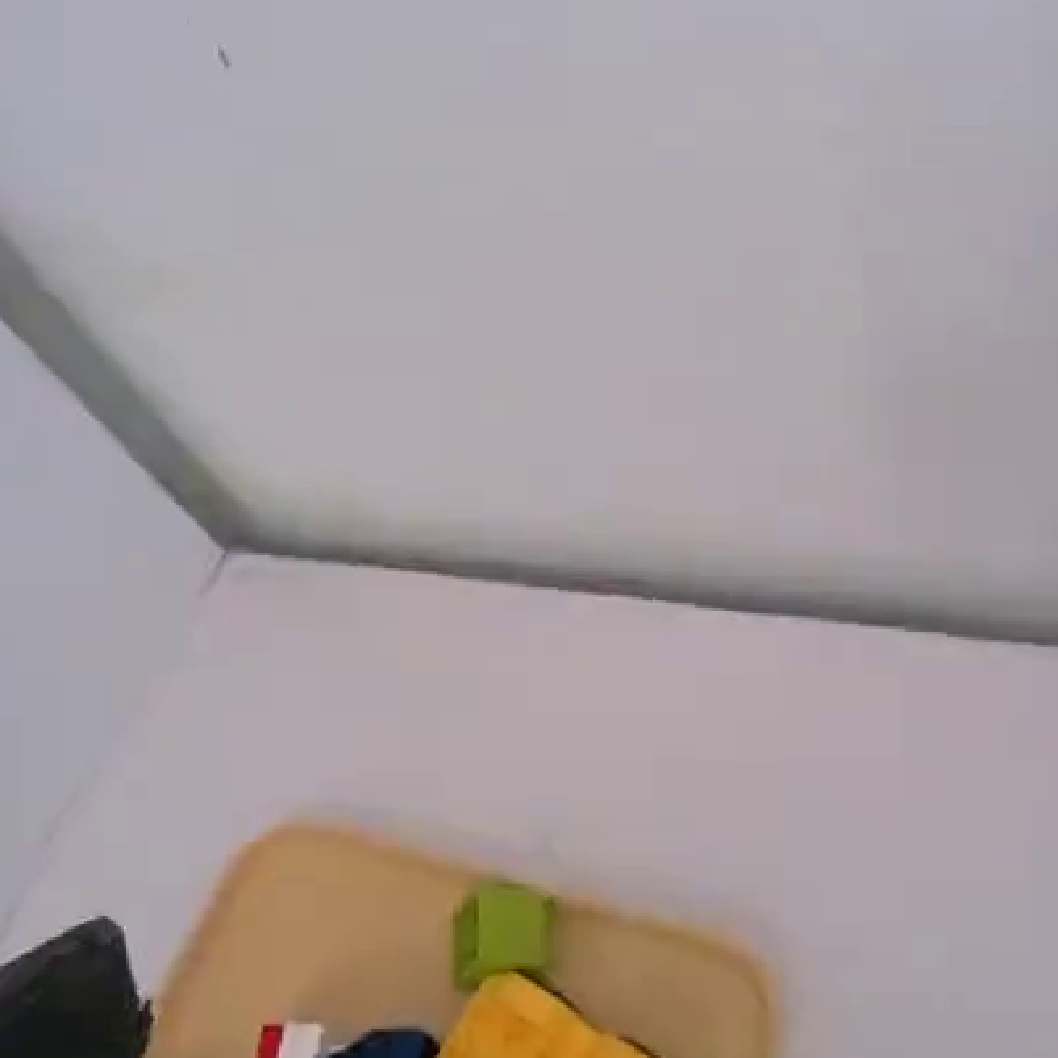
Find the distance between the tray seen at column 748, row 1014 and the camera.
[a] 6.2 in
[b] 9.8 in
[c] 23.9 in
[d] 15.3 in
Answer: d
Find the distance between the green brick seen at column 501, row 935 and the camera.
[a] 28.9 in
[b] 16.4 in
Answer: b
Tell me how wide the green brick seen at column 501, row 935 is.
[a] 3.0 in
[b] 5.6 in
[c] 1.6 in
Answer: c
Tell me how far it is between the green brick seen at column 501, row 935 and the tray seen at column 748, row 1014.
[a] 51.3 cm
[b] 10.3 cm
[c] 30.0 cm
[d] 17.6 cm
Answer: b
